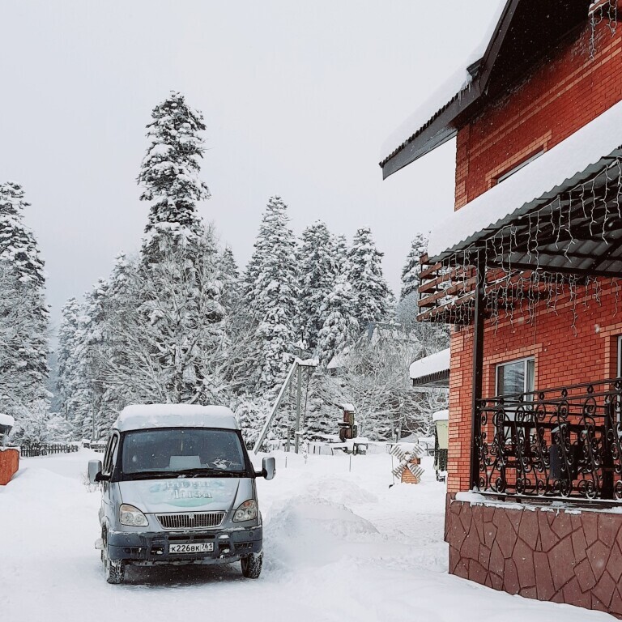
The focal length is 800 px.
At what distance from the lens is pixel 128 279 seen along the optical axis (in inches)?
1406

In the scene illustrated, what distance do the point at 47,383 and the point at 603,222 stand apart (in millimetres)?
47272

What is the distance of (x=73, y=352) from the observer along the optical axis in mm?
71562

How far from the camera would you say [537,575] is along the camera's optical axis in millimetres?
7469

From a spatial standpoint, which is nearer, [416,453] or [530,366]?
[530,366]

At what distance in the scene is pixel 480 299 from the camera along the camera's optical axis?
9.11m

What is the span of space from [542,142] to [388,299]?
179 ft

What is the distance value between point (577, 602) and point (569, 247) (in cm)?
411

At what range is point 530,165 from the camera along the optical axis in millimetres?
7238

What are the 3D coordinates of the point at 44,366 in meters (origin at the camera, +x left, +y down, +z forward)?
(15.85, 3.31, 47.81)

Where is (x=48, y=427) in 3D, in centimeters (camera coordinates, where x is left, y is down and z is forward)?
(1638, 727, 5016)

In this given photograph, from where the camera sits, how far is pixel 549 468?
25.4 ft

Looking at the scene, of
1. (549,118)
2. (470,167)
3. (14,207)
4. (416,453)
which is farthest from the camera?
(14,207)

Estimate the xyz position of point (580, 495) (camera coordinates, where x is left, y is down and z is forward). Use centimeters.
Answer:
(-260, 178, 775)

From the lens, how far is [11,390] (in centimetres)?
4272

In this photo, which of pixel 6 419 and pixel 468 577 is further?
pixel 6 419

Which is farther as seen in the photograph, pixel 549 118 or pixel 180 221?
pixel 180 221

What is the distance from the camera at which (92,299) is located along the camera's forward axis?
71.1m

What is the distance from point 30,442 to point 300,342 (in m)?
17.7

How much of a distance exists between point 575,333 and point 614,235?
6.99 ft

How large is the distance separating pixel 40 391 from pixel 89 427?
18042 mm

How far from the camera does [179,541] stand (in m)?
9.05

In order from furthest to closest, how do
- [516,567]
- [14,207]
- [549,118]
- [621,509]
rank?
[14,207]
[549,118]
[516,567]
[621,509]
